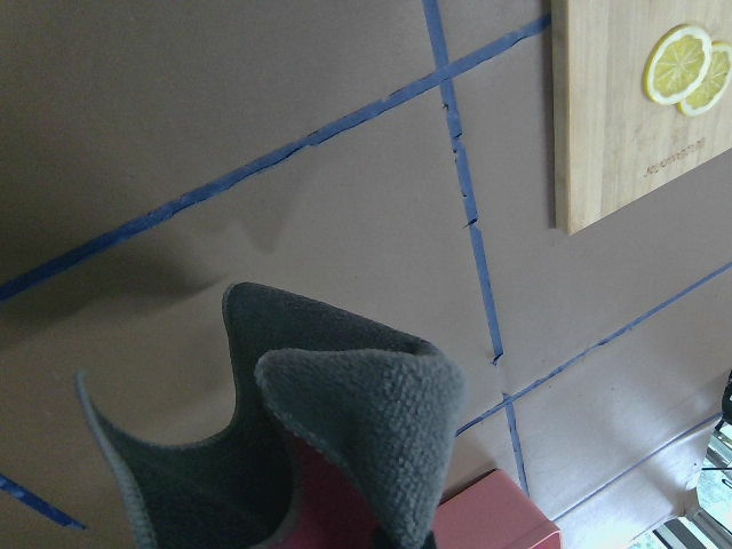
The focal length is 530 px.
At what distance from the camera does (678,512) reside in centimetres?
117.3

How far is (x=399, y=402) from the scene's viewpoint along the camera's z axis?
15.5cm

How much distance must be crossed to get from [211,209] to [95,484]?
24.2 centimetres

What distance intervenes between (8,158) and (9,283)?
0.07 metres

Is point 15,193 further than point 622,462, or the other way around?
point 622,462

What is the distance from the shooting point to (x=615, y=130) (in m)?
0.42

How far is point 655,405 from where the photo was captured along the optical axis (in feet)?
2.59

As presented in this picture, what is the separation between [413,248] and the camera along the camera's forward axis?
16.39 inches

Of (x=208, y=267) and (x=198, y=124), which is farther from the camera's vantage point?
(x=208, y=267)

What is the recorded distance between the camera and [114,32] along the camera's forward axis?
0.846ft

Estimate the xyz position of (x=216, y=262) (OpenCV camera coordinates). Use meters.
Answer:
(-0.098, -0.010, 0.348)

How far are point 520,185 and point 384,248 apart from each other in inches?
4.93

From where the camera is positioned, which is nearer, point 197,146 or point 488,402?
point 197,146

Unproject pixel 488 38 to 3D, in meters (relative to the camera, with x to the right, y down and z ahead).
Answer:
(0.080, -0.156, 0.346)

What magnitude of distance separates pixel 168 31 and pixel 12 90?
0.260 feet

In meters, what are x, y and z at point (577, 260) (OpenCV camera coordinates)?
(0.203, -0.017, 0.514)

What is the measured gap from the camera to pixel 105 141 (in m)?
0.28

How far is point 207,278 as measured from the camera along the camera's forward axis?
351mm

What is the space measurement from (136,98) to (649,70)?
356mm

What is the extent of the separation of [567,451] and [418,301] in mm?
438

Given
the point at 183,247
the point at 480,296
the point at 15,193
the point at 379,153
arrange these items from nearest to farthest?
the point at 15,193 → the point at 183,247 → the point at 379,153 → the point at 480,296

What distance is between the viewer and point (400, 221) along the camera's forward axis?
39.6 centimetres

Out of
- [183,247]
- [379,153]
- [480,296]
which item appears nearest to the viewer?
[183,247]
